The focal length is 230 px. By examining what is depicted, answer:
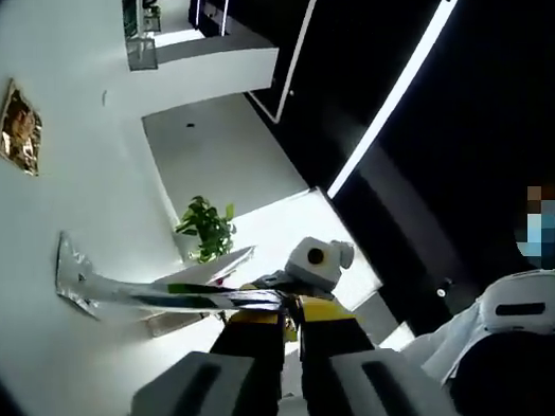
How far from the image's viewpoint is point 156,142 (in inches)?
117.39

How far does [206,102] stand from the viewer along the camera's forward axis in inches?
141.95

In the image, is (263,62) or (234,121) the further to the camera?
(234,121)

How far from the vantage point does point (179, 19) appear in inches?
163.19

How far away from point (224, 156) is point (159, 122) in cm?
135.0

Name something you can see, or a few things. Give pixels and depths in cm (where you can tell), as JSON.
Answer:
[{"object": "green plant", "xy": [206, 225], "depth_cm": 110.4}, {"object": "white table", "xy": [47, 260]}, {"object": "long clear plastic packet", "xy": [159, 293]}]

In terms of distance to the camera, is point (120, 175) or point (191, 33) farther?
point (191, 33)

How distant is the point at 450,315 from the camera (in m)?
1.977

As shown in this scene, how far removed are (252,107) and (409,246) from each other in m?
3.472

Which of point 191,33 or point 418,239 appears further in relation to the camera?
point 191,33

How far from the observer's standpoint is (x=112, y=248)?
230mm

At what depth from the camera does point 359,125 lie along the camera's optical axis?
2420 mm

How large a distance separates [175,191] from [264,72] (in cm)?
212.8

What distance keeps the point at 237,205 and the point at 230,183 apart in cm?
35.0

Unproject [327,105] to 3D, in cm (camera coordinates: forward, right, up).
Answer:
(268.9, 65.3, 135.8)

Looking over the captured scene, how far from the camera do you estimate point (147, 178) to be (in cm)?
75.7

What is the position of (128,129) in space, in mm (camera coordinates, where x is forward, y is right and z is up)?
(552, -469, 233)

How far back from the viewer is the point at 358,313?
2.533 meters
